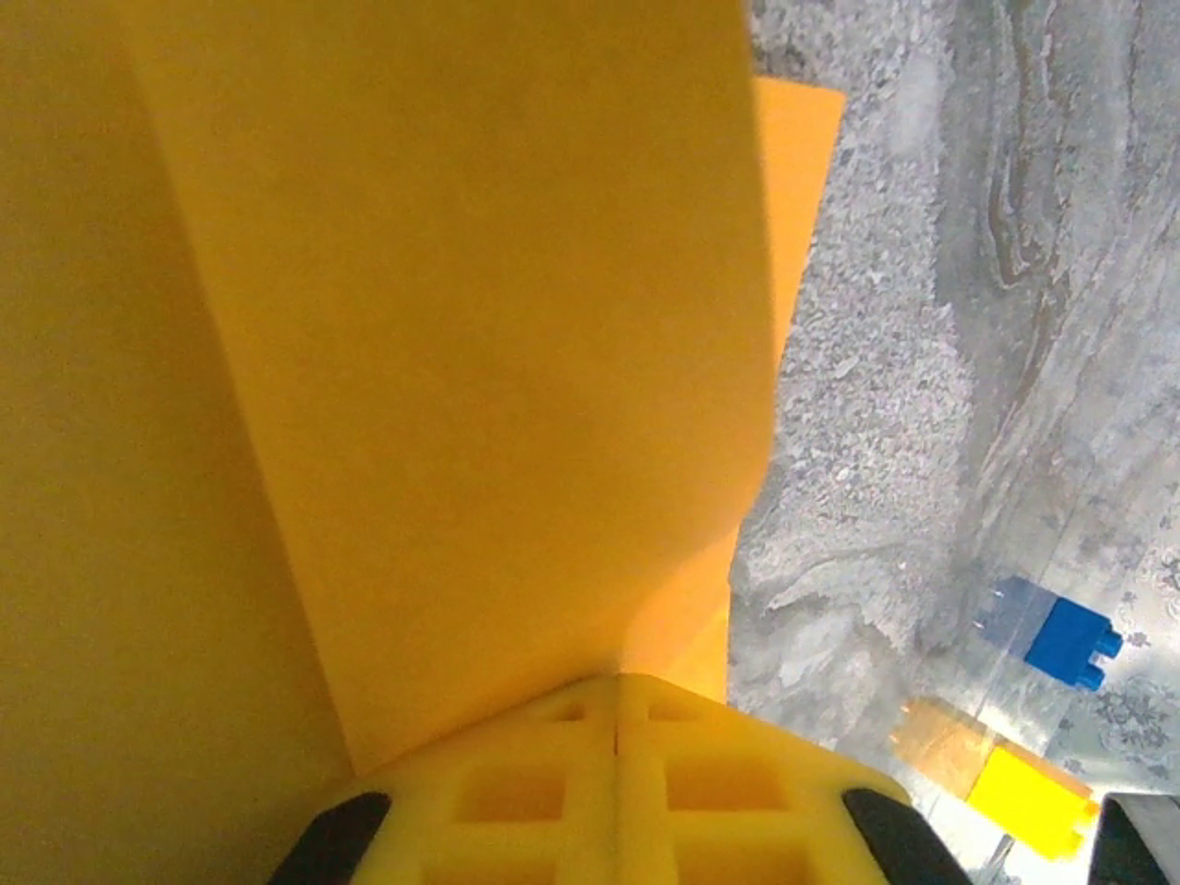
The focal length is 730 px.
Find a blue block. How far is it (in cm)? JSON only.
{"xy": [1075, 635], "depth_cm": 29.2}
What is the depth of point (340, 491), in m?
0.056
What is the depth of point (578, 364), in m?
0.067
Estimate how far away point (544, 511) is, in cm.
7.1
